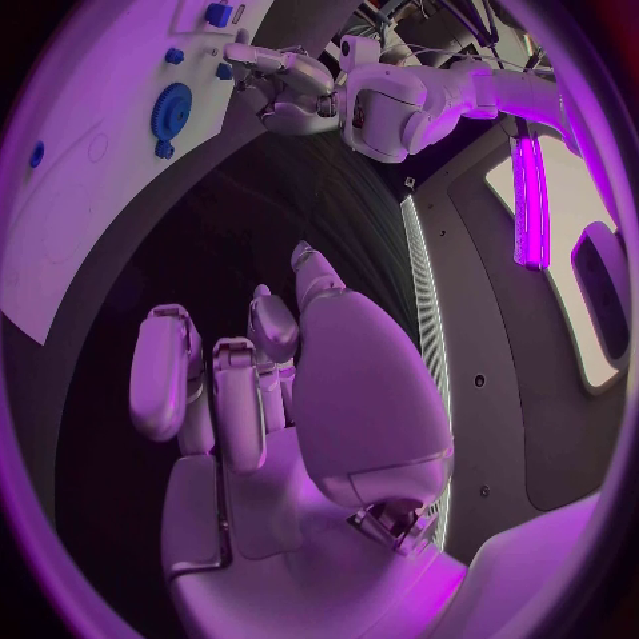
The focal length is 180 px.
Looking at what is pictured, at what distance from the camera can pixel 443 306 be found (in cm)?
149.9

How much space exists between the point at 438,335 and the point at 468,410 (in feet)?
1.979

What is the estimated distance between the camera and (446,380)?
4.029 ft

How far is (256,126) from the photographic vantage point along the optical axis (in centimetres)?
39.3

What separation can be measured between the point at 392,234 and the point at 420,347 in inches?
42.35

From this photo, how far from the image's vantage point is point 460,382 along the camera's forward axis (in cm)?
113.5

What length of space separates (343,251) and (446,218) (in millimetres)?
1737

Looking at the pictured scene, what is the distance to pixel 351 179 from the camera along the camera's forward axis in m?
1.598

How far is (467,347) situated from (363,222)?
1227 mm

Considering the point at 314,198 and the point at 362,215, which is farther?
the point at 362,215

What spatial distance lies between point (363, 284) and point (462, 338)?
0.977 meters

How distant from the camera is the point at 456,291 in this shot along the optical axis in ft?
4.695

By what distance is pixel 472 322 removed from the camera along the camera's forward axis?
121.8 centimetres

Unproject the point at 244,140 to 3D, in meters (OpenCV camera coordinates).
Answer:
(-0.210, -0.410, 0.390)

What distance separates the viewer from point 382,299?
128.7 cm

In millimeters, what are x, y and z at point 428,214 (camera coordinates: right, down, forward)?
(1516, -1162, 2067)

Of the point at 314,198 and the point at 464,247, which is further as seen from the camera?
the point at 464,247

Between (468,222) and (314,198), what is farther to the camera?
(468,222)

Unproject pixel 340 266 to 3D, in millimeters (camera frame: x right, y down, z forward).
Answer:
(126, -252, 1039)

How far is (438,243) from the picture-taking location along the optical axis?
5.883 ft

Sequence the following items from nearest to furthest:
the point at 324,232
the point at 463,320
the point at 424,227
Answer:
the point at 324,232 → the point at 463,320 → the point at 424,227

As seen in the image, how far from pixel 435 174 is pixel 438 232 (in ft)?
3.767

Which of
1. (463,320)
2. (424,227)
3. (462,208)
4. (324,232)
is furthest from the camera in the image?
(424,227)
